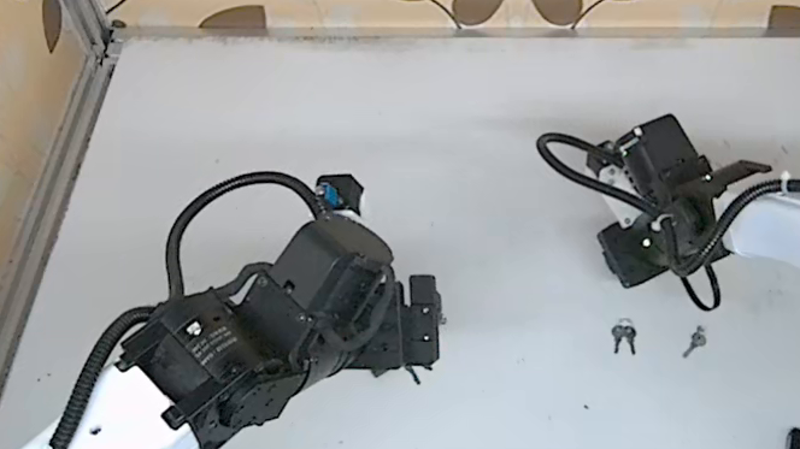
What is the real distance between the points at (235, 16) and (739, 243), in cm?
80.6
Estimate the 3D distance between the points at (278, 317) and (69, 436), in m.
0.134
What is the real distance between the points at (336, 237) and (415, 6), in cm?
72.8
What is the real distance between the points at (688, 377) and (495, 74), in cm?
50.3
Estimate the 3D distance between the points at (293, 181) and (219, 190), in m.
0.061
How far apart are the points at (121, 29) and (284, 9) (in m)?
0.248
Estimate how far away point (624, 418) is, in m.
0.913
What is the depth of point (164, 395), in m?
0.487
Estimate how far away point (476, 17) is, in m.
1.256
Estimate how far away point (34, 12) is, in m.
1.147
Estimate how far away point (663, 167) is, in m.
0.808
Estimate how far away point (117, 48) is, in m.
1.246
